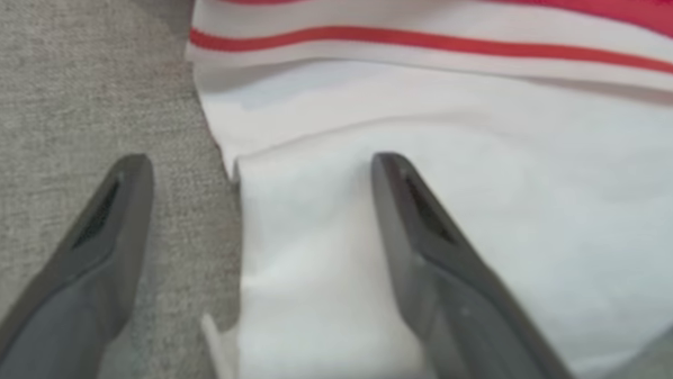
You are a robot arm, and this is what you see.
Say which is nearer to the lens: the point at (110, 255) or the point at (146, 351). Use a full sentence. In the depth comparison of the point at (110, 255) and the point at (146, 351), the closer one is the point at (110, 255).
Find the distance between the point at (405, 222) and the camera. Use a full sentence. The camera sees the point at (405, 222) at a depth of 3 inches.
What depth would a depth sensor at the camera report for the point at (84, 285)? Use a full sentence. The distance from the camera to the point at (84, 285) is 3 inches.
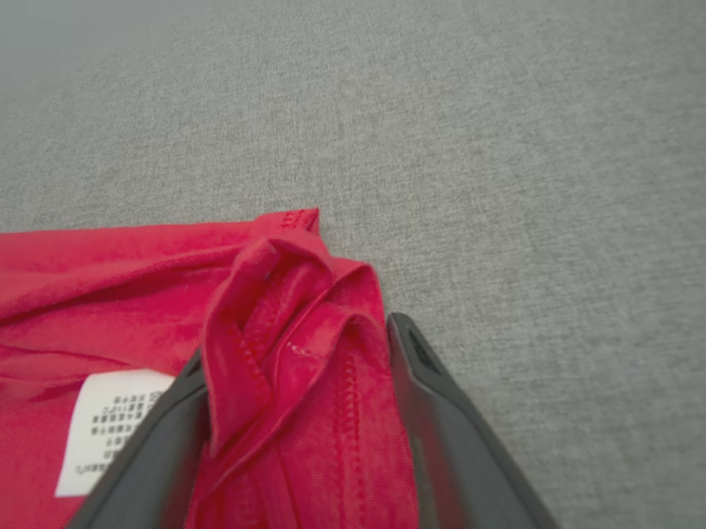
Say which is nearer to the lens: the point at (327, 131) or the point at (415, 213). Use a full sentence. In the depth comparison of the point at (327, 131) and the point at (415, 213), the closer one is the point at (415, 213).
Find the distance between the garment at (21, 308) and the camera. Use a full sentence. The camera sees the garment at (21, 308) at a depth of 4 inches.
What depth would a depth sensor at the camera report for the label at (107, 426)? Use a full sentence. The distance from the camera to the label at (107, 426) is 3 inches.
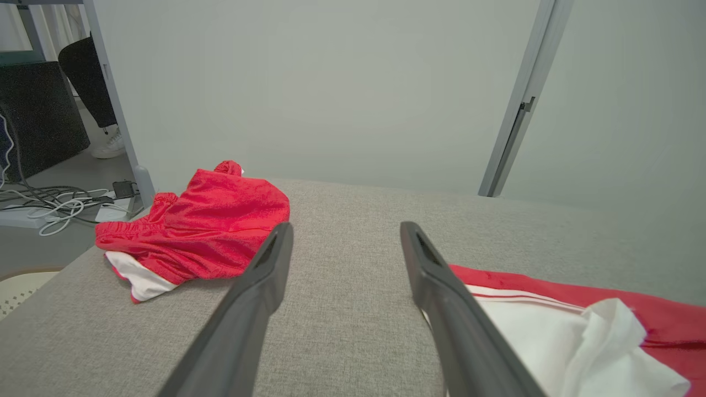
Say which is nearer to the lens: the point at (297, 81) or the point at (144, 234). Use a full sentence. In the depth comparison of the point at (297, 81) and the point at (144, 234), the closer one is the point at (144, 234).
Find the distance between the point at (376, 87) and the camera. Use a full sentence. The camera sees the point at (376, 87) at a depth of 24 inches.
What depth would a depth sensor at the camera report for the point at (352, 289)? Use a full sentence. The distance from the camera to the point at (352, 289) is 9 inches.
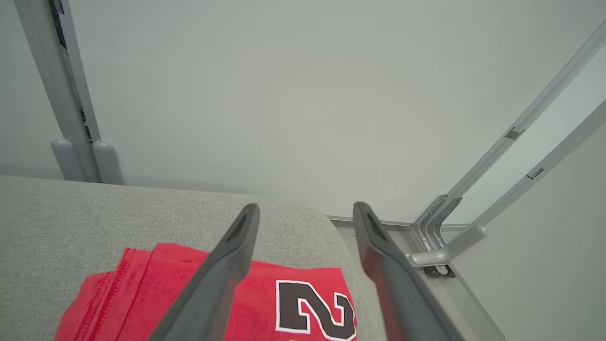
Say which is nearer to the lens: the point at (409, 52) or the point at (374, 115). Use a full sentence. In the depth comparison of the point at (409, 52) and the point at (374, 115), the closer one is the point at (409, 52).
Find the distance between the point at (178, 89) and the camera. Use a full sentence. The camera sees the point at (178, 89) at a depth of 15 inches.
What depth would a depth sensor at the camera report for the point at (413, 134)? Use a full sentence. The distance from the camera to the point at (413, 134) is 20 inches.
